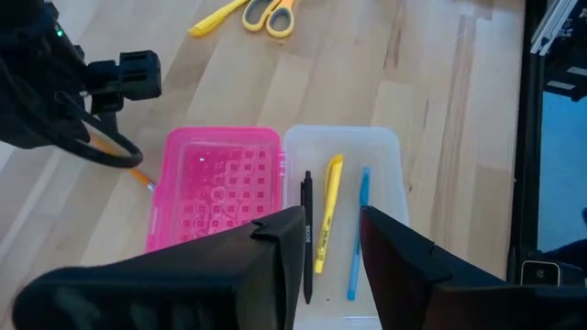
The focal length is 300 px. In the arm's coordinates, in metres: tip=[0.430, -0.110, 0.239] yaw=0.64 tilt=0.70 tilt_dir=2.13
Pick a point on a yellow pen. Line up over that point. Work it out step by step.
Yellow pen: at (327, 207)
Spot straight below the gripper: (292, 257)
Gap right in the picture ≈ 0.039 m
Gap up in the picture ≈ 0.054 m
Picture right, in the arm's axes = (cos(yaw), sin(yaw)) = (cos(0.64), sin(0.64)) = (0.802, 0.597)
Picture up, in the arm's axes = (-sin(yaw), cos(yaw)) = (-0.597, 0.802)
Move = gap right × picture right + gap up × picture up = 0.039 × (0.802, 0.597) + 0.054 × (-0.597, 0.802) = (-0.001, 0.067) m
New position = tip + move = (0.430, -0.110) + (-0.001, 0.067) = (0.429, -0.043) m
Distance to move = √((-0.001)² + 0.067²) = 0.067 m
Lined up already (within 0.02 m)? 0.067 ≥ 0.02, so no
